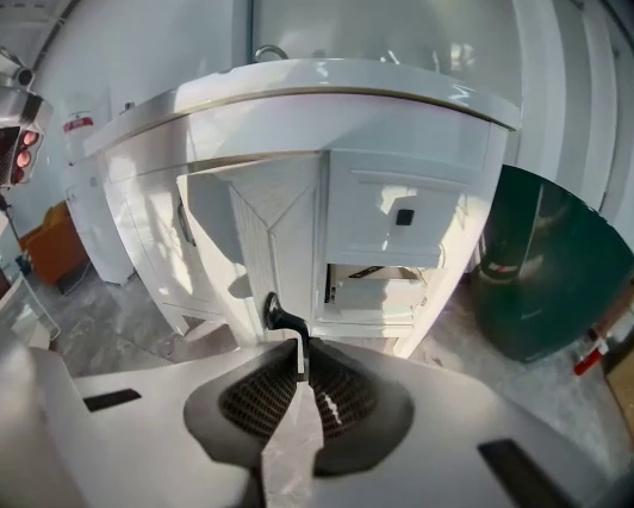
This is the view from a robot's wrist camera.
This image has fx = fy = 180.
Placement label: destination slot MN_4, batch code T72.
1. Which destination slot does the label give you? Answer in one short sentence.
The label gives the destination slot as MN_4.
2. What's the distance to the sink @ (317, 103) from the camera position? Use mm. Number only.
218
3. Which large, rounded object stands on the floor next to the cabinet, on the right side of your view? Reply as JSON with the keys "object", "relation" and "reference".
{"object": "dark green container", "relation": "next to", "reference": "cabinet"}
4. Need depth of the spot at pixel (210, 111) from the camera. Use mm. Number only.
225
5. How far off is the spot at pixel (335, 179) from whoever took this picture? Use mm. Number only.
281
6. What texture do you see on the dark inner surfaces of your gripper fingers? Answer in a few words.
A mesh-like grid of small holes
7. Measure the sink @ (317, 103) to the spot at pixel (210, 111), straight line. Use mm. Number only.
183
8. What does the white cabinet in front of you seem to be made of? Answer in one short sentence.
It seems to be made of white-painted wood.
